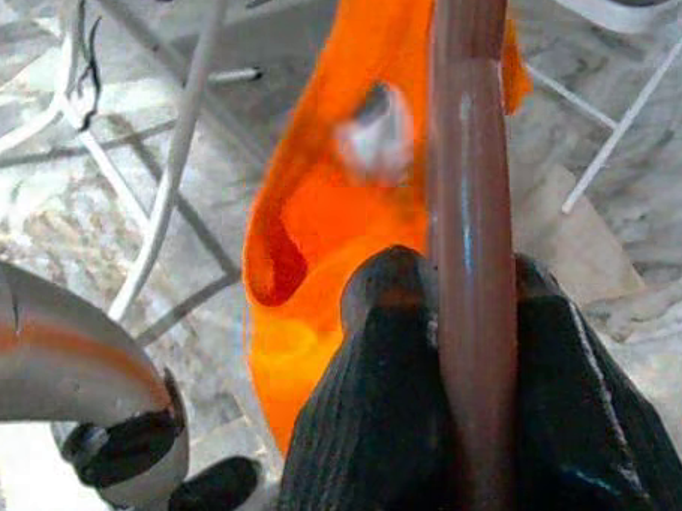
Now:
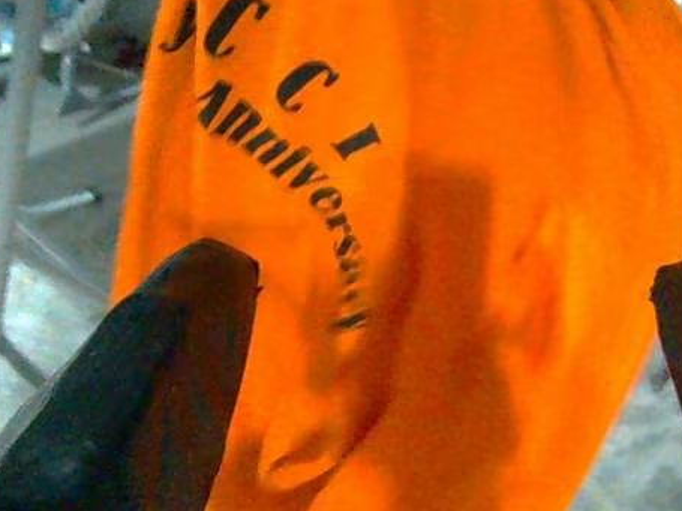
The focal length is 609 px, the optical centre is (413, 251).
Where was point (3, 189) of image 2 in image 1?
[203, 42]
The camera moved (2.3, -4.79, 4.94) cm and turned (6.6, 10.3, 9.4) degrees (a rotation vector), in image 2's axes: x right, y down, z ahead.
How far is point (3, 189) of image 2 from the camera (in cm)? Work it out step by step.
In image 1: (203, 42)
Lens distortion: small
Corrected for the turn = (203, 42) rotated by (-6.6, -10.3, -9.4) degrees = (52, 151)
Shift in x = 52 - 3 = 49 px
Pixels from centre = 52 - 413 = -361 px
Depth = (focal length * move right - pixels from centre * move ahead) / shift = (609 * 2.3 - (-361) * 4.94) / 49 = (1400.7 - (-1783.34)) / 49 = 3184.04 / 49 = 65.0 cm
